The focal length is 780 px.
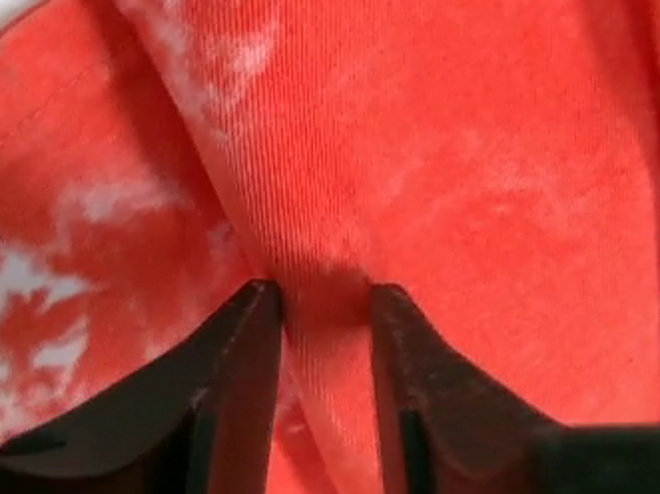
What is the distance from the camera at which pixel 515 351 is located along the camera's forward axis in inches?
7.26

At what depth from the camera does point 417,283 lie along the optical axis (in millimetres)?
167

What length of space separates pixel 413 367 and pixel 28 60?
0.089 m

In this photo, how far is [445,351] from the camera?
0.105 metres

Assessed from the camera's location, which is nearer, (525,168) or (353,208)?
(353,208)

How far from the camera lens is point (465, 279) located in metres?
0.173

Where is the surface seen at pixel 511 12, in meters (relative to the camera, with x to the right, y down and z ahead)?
(0.038, -0.050, 0.162)

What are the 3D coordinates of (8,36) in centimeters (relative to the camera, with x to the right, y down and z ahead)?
(-5.6, -3.7, 13.6)

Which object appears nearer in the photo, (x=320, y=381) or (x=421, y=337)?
(x=421, y=337)

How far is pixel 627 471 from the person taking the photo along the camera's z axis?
33mm

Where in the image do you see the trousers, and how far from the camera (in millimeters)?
[505, 18], 162 millimeters

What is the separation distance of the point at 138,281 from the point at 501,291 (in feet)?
0.263

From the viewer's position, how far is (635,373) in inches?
7.99

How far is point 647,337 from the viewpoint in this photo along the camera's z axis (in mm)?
202

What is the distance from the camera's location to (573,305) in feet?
0.617

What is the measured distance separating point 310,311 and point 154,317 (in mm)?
32

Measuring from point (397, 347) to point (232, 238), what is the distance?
6.4cm
